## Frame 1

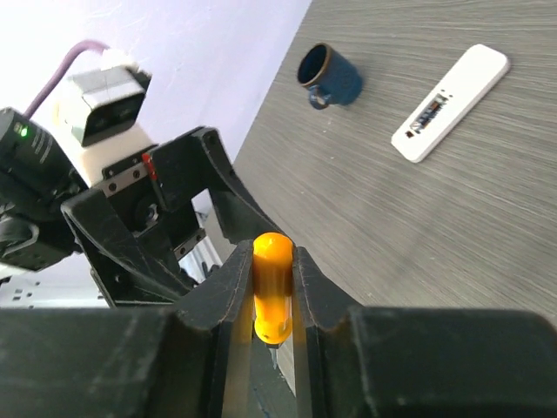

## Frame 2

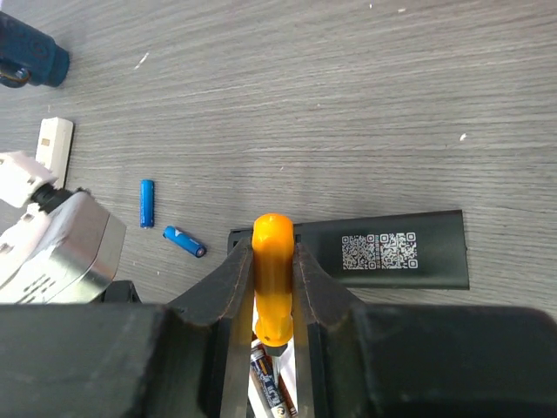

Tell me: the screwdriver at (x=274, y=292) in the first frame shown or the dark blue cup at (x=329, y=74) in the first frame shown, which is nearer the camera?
Pretty sure it's the screwdriver.

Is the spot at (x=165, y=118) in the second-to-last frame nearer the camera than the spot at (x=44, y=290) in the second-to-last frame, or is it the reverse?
The spot at (x=44, y=290) in the second-to-last frame is closest.

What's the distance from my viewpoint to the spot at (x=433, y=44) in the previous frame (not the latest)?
16.2 inches.

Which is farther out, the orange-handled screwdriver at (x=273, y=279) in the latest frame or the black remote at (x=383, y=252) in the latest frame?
The black remote, I'd say.

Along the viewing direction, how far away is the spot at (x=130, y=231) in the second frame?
Its depth is about 12.5 inches.

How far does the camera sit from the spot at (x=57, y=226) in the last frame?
I'd say 4.5 inches.

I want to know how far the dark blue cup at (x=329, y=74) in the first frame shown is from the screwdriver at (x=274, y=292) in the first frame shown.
Estimated: 15.0 inches.

